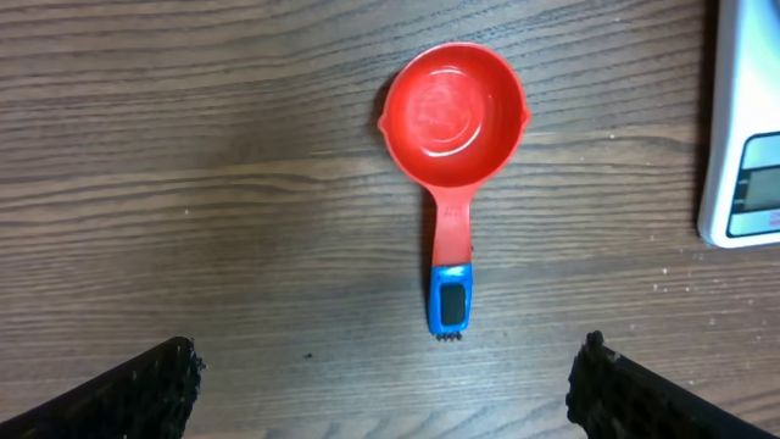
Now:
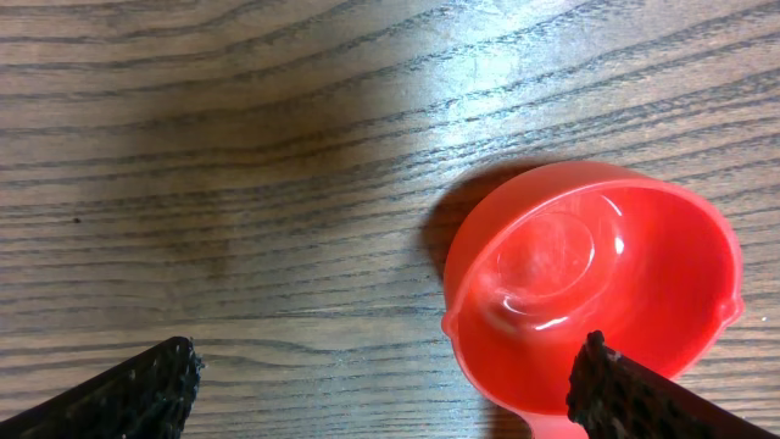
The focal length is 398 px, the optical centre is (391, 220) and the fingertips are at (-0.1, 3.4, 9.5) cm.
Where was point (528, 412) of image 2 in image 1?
[434, 185]
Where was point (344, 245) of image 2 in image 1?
[329, 112]
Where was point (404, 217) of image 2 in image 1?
[364, 94]
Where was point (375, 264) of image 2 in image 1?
[348, 123]
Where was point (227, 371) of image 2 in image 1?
[263, 195]
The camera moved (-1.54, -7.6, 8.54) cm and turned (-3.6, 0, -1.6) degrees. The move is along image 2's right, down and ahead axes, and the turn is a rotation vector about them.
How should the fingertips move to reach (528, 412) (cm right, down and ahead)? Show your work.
Match in image 1: (434, 185)
Lens distortion: small
With the camera's turn undone = (434, 185) rotated by (3.6, 0, 1.6) degrees = (436, 161)
Parallax in y = 161 − 412 = -251 px
Pixels from centre = 161 − 220 = -59 px
Depth = (focal length × move down − pixels from centre × move ahead) / parallax = (398 × (-7.6) − (-59) × 8.54) / (-251) = (-3024.8 − (-503.86)) / (-251) = -2520.94 / (-251) = 10.0 cm
Right of the camera = (x − centre x) × depth / focal length = (528 − 391) × 10.0 / 398 = 3.4 cm
Down from the camera = (y − centre y) × depth / focal length = (412 − 220) × 10.0 / 398 = 4.8 cm
Offset = (right, down, depth) − fingertips = (3.4, 4.8, 10.0) − (-0.1, 3.4, 9.5) = (3.5, 1.4, 0.5) cm
Is that point where the fingertips would close? maybe
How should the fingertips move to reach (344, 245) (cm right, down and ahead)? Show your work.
Match in image 1: (329, 112)
Lens distortion: small
With the camera's turn undone = (329, 112) rotated by (3.6, 0, 1.6) degrees = (331, 83)
Parallax in y = 83 − 245 = -162 px
Pixels from centre = 83 − 220 = -137 px
Depth = (focal length × move down − pixels from centre × move ahead) / parallax = (398 × (-7.6) − (-137) × 8.54) / (-162) = (-3024.8 − (-1169.98)) / (-162) = -1854.82 / (-162) = 11.4 cm
Right of the camera = (x − centre x) × depth / focal length = (344 − 391) × 11.4 / 398 = -1.3 cm
Down from the camera = (y − centre y) × depth / focal length = (245 − 220) × 11.4 / 398 = 0.7 cm
Offset = (right, down, depth) − fingertips = (-1.3, 0.7, 11.4) − (-0.1, 3.4, 9.5) = (-1.2, -2.7, 1.9) cm
Is that point where the fingertips would close? no
